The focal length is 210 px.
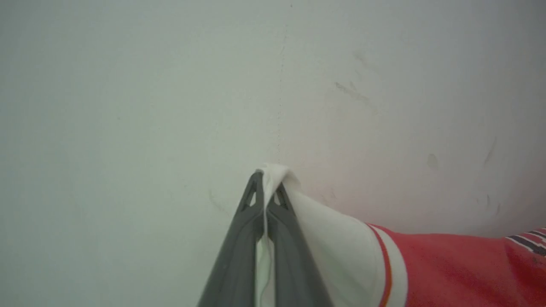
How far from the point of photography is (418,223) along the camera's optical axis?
19.4cm

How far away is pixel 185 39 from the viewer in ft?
0.466

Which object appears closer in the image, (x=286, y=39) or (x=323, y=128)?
(x=286, y=39)

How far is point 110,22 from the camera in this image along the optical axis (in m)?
0.132

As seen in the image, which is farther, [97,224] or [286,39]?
[97,224]

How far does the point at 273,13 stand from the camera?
0.139 meters

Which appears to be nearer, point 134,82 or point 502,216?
point 134,82

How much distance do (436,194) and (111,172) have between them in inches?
11.18

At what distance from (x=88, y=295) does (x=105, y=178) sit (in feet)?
0.459

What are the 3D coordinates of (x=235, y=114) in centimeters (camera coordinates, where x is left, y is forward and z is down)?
(2.8, 16.2, -2.6)

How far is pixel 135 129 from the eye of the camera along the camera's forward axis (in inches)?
6.43

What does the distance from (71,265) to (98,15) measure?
23.1 cm

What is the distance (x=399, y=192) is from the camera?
7.28 inches

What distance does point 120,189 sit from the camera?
7.00 inches

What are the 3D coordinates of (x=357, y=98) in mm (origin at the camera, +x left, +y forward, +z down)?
(-66, 163, -39)

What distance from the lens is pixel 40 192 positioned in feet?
0.587

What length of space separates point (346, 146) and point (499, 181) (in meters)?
0.161
